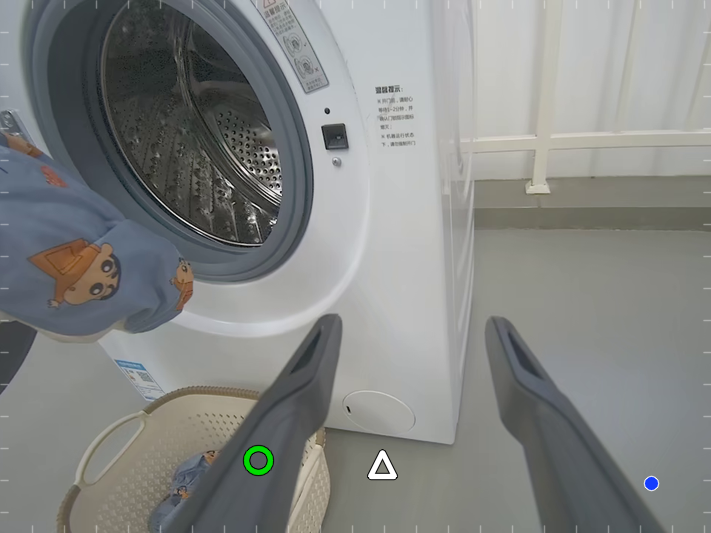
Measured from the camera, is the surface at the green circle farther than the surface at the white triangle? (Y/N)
N

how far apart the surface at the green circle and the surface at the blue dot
Somewhere around 23.4 inches.

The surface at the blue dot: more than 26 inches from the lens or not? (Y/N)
N

